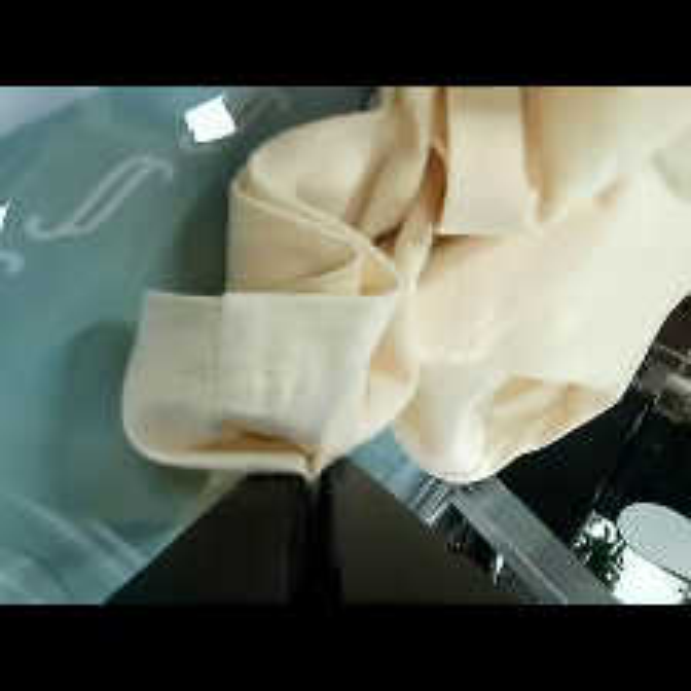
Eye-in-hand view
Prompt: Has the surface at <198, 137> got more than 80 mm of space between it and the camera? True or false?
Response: True.

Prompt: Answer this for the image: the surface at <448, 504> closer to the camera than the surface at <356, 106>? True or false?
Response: False.

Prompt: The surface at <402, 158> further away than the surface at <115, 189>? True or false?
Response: True.

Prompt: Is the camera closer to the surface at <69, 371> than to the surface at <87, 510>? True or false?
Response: True.

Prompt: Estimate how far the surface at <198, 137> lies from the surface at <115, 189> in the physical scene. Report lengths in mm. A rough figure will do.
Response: 21 mm.

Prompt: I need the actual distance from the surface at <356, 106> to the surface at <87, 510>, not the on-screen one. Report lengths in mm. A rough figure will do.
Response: 117 mm.

